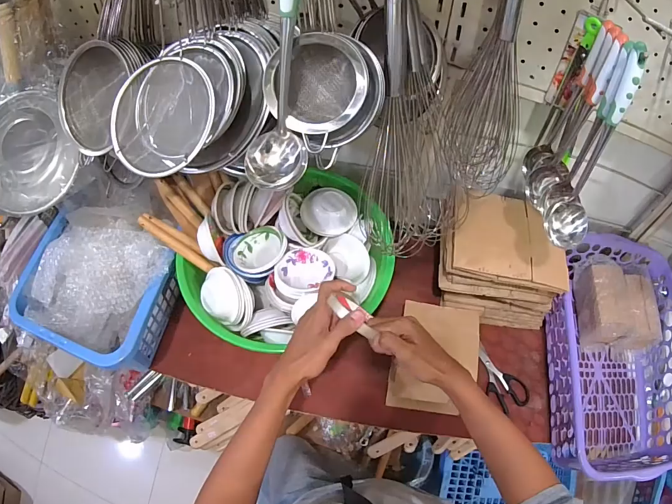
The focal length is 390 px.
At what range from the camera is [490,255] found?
556 mm

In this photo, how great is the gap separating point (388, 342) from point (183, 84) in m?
0.36

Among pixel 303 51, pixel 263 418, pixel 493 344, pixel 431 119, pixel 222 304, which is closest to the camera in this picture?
pixel 303 51

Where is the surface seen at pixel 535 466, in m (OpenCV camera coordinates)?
(0.231, 0.246, 0.353)

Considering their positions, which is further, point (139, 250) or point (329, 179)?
point (329, 179)

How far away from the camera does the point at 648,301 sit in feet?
1.94

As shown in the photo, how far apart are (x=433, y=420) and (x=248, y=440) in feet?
1.11

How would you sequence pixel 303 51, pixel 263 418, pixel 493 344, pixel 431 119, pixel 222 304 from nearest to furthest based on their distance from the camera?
1. pixel 303 51
2. pixel 263 418
3. pixel 431 119
4. pixel 222 304
5. pixel 493 344

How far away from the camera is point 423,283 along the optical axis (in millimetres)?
743

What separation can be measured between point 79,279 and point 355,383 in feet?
1.62

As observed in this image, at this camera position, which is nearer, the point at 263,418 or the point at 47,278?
the point at 263,418

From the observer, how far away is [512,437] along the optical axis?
1.218 feet

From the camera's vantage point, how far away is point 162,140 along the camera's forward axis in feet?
1.16

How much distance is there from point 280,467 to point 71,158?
2.304ft

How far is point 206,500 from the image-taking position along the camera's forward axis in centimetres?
35.5

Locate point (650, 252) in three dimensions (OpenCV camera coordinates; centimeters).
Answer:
(67.0, -0.5, 62.3)

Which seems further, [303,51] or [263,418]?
[263,418]

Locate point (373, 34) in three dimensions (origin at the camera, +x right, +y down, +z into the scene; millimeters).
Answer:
(40, -235, 370)

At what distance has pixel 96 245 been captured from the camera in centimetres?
55.8

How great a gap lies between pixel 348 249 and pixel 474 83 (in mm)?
315

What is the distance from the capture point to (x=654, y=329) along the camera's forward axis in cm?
55.3

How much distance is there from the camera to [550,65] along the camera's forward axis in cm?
41.2

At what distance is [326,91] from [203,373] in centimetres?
51.6
